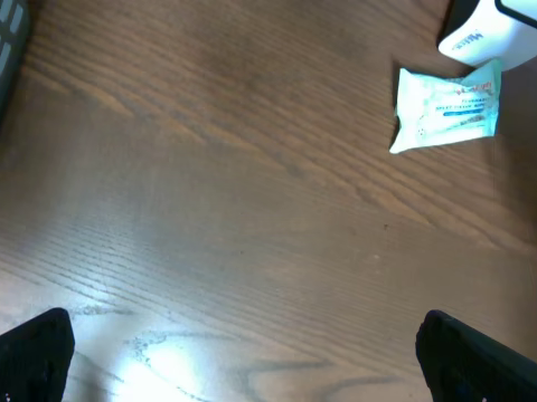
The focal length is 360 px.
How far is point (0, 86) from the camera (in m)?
0.305
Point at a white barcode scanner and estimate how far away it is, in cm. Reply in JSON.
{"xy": [495, 28], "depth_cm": 34.9}
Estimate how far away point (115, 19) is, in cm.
34.0
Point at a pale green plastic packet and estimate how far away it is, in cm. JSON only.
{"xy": [448, 107], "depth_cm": 39.4}
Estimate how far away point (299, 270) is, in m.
0.391
